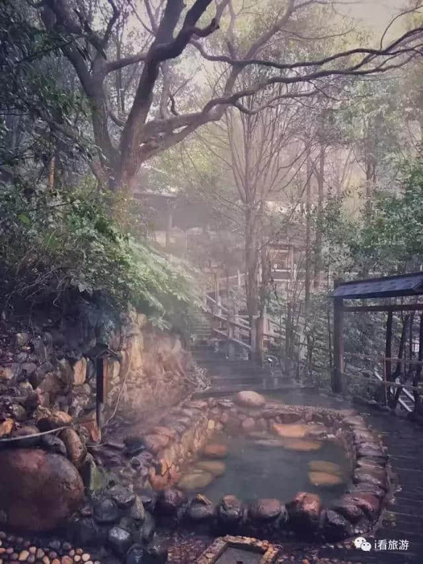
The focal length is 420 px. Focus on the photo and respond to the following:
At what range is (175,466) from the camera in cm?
593

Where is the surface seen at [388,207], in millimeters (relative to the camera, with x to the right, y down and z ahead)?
(3837, -1607, 9195)

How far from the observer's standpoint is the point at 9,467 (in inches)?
148

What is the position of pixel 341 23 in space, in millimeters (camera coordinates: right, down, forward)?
(4174, -8306, 13617)

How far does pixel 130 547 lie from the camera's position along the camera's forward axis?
384cm

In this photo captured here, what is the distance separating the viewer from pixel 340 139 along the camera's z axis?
544 inches

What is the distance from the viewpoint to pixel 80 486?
13.1 ft

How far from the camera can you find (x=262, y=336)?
38.1 feet

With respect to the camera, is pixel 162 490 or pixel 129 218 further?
pixel 129 218

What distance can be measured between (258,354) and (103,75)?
25.1 feet

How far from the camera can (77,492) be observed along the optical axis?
3930mm

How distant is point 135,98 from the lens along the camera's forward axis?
25.7 feet

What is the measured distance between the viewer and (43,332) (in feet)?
17.3

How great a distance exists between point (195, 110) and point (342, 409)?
12.7m

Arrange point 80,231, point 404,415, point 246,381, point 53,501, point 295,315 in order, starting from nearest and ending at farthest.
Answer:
1. point 53,501
2. point 80,231
3. point 404,415
4. point 246,381
5. point 295,315

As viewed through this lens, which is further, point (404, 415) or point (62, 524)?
point (404, 415)

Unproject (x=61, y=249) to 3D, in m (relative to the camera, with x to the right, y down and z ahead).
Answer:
(-1.85, -0.40, 5.24)

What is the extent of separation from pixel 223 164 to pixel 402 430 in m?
15.5

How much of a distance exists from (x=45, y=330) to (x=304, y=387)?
252 inches

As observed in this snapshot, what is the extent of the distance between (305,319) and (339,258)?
199 centimetres

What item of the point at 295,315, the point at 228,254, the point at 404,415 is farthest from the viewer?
the point at 228,254

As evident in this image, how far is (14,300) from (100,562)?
119 inches

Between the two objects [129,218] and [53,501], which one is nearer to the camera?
[53,501]
